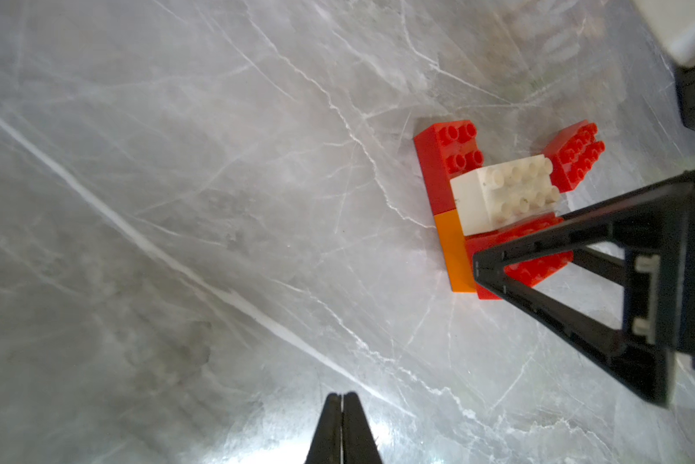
What lateral and vertical jog brings the TCP onto the line toward the block seen at (503, 193) in m?
right by 0.089; up by 0.040
What forward distance along the gripper's pointing direction separates the fingertips from the block seen at (503, 193) in m? Leave out the unit.
0.093
